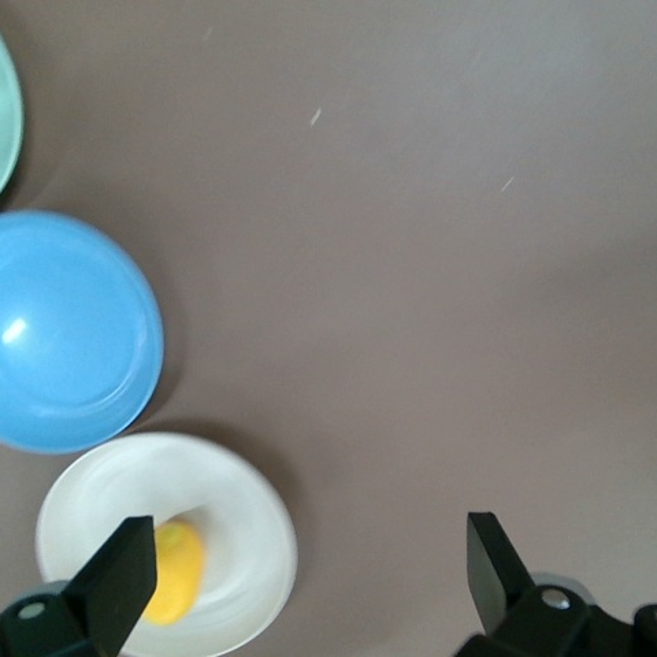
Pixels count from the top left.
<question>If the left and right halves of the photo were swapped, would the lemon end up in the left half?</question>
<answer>no</answer>
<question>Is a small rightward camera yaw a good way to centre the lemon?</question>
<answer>no</answer>
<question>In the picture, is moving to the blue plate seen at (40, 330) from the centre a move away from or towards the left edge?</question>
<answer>towards</answer>
